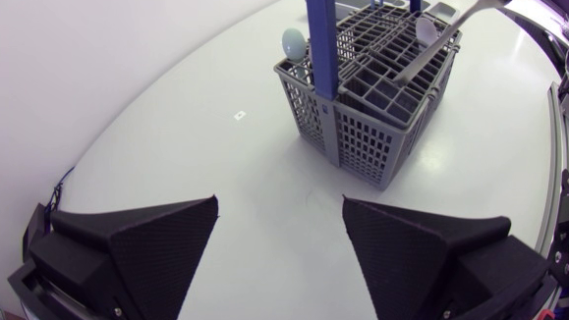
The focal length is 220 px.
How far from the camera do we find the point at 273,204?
0.270 metres

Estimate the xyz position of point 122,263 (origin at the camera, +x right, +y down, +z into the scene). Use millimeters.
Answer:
(-40, 26, 40)

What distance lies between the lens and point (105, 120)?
0.494 m

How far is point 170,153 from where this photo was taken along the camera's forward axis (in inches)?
14.32

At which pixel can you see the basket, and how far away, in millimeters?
(370, 133), 173 millimeters

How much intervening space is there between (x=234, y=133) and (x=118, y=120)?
42.5 cm

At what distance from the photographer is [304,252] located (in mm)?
231

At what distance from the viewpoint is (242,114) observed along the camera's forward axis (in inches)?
14.43

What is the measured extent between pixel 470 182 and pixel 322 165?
0.203m

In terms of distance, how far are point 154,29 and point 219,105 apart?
350 millimetres

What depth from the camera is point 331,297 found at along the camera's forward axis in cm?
19.7

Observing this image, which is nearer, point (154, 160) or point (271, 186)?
point (271, 186)

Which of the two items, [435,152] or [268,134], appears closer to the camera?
[435,152]

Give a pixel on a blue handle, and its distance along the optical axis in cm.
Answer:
[323,34], 12.8 cm

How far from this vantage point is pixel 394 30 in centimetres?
20.2

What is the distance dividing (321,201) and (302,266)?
79mm

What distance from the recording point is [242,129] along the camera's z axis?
34.9 centimetres

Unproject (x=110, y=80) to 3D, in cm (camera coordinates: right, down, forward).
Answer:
(-48.0, -21.1, 44.6)

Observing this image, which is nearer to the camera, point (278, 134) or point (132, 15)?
point (278, 134)
